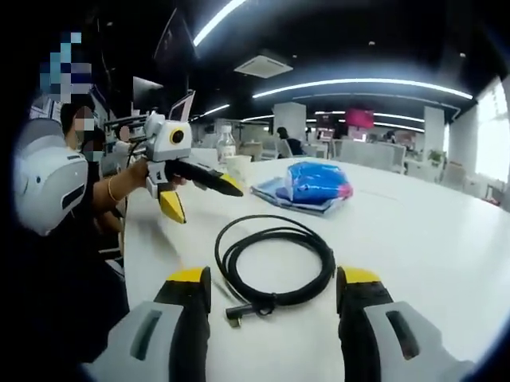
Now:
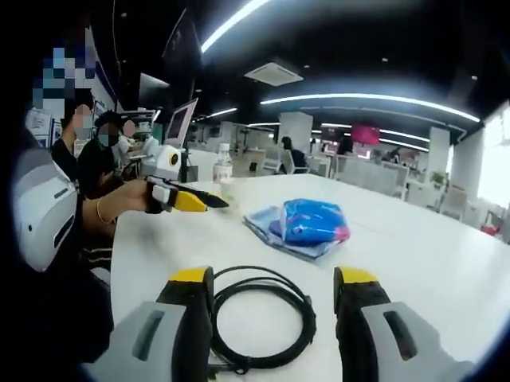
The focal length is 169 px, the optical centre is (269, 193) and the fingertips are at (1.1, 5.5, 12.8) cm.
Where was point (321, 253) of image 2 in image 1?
[328, 206]
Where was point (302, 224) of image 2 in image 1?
[307, 183]
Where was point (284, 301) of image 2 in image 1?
[300, 245]
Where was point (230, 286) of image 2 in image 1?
[246, 238]
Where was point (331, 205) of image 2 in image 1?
[331, 166]
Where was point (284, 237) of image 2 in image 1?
[292, 197]
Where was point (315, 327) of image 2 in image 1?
[334, 263]
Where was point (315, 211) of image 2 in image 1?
[318, 172]
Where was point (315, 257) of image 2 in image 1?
[322, 210]
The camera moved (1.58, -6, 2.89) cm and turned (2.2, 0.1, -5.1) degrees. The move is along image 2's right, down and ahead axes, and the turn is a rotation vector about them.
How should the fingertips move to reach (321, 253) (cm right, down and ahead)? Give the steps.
Same point in image 1: (328, 206)
Lens distortion: too large to triangulate
Depth ≈ 27.2 cm
Right of the camera ≈ 9.0 cm
Down from the camera ≈ 10.5 cm
From the fingertips = (right, down, depth) - fingertips = (9.0, 10.5, 27.2) - (1.1, 5.5, 12.8) = (7.9, 5.0, 14.4) cm
Between the fingers? no
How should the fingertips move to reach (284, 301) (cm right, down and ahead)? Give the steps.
Same point in image 1: (300, 245)
Lens distortion: too large to triangulate
Depth ≈ 19.4 cm
Right of the camera ≈ 2.0 cm
Down from the camera ≈ 14.5 cm
From the fingertips = (right, down, depth) - fingertips = (2.0, 14.5, 19.4) - (1.1, 5.5, 12.8) = (0.9, 9.0, 6.6) cm
Between the fingers? no
